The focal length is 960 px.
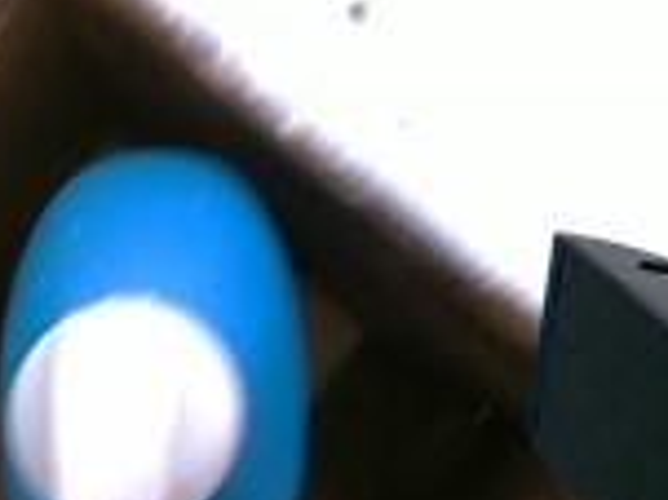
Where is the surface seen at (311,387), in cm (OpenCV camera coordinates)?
(-0.9, 4.7, 33.0)

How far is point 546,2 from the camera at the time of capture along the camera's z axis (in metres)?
0.355

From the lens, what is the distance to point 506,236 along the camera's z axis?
341 mm

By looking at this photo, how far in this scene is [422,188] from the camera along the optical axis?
1.119 ft

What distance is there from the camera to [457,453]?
0.320 metres

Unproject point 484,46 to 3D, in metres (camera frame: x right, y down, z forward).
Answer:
(0.050, -0.071, 0.351)

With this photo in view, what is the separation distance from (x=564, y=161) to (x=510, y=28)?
50 mm

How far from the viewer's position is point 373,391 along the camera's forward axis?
1.073 ft

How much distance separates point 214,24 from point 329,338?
119mm

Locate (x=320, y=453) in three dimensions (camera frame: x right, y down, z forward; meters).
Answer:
(-0.005, 0.068, 0.324)

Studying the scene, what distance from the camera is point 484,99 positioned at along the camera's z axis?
348 mm

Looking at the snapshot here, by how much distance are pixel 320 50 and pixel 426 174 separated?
2.27 inches

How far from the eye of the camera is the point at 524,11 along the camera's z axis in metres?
0.354

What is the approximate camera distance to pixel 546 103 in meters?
0.350

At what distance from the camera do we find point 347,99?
344mm
